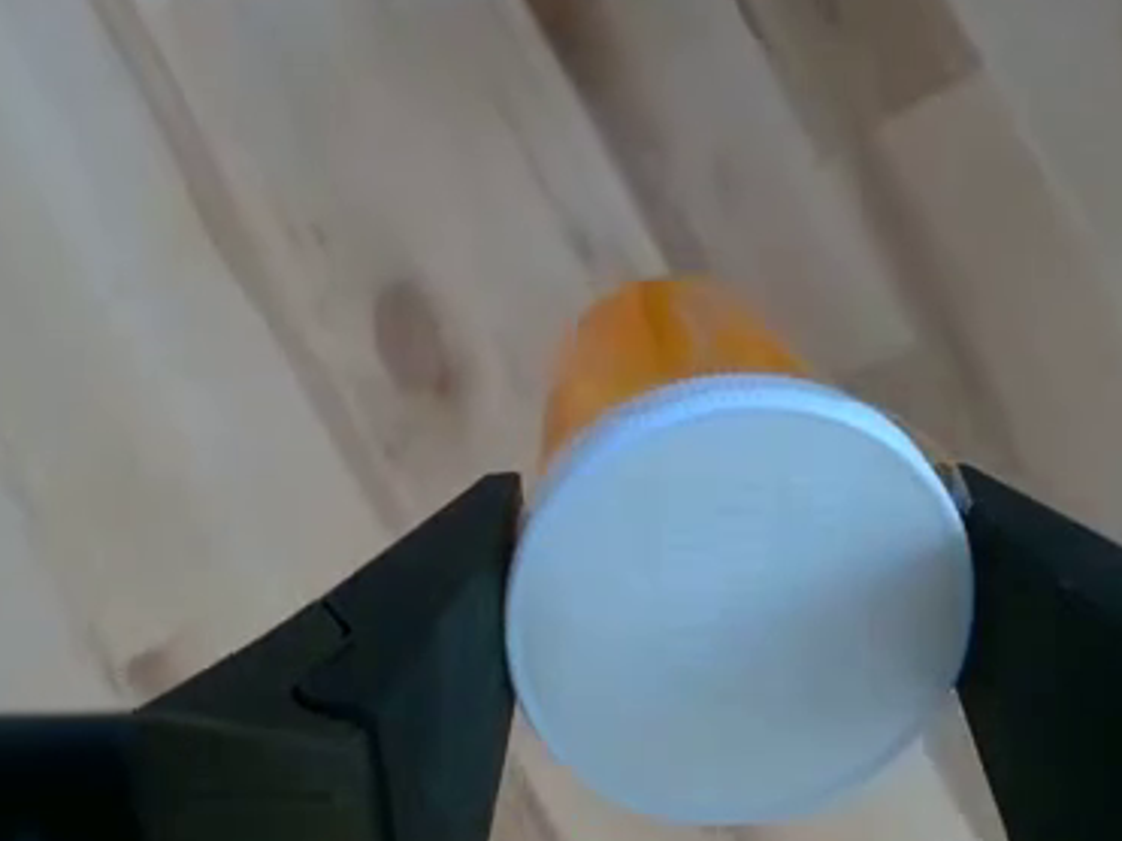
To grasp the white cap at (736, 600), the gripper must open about 1.7 in.
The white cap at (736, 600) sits 3.5 in from the camera.
